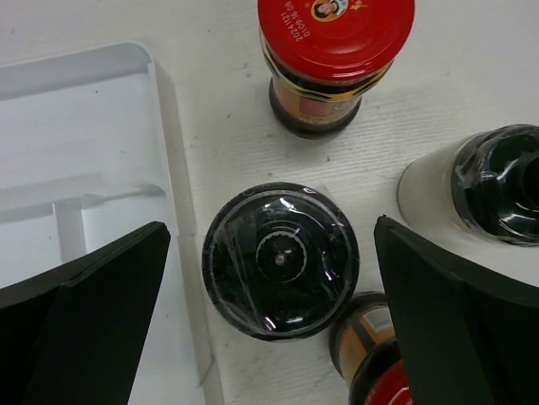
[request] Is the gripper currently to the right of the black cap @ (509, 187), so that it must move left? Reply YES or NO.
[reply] NO
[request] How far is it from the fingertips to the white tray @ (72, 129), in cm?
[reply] 21.5 cm
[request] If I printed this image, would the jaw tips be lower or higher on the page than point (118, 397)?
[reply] higher
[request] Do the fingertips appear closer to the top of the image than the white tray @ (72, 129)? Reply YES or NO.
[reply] NO
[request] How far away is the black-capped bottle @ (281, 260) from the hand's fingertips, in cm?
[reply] 1.4 cm
